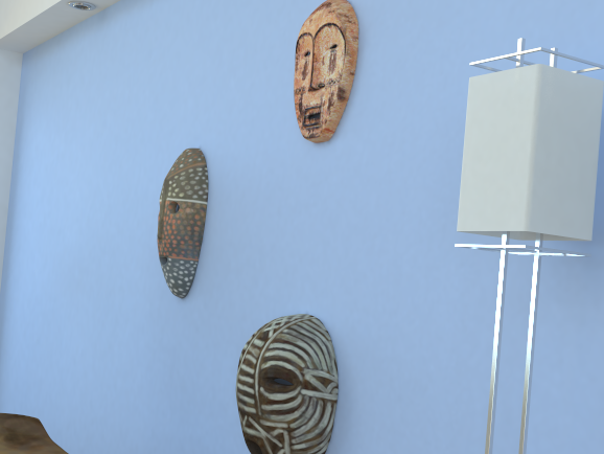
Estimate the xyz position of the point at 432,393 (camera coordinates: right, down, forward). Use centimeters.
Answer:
(30, 39, 219)

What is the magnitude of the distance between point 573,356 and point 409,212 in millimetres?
602

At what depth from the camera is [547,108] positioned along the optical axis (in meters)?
1.71

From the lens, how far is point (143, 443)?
3420 mm

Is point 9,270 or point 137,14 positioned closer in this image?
point 137,14

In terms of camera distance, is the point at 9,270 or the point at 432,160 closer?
the point at 432,160

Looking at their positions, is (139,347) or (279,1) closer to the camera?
(279,1)

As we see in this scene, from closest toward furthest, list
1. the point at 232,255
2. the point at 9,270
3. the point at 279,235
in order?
the point at 279,235
the point at 232,255
the point at 9,270

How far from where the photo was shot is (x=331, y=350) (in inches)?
98.7

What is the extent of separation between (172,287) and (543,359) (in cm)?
162

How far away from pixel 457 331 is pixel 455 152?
42 centimetres

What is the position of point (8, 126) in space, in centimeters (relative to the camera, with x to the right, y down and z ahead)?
(-166, -57, 517)

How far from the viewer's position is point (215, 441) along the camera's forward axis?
2.98m

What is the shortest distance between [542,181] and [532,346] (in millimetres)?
329

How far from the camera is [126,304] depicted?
12.1 feet

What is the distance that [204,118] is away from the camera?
329cm

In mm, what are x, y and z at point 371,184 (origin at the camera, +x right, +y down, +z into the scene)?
(181, -111, 2462)

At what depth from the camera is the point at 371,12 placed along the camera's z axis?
8.34ft

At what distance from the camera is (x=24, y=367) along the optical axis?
4.65 metres

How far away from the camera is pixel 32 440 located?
291 cm

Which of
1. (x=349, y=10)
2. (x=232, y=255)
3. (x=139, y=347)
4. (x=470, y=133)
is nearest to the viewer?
(x=470, y=133)

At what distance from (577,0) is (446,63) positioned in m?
0.38

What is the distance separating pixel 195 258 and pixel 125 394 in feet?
2.45
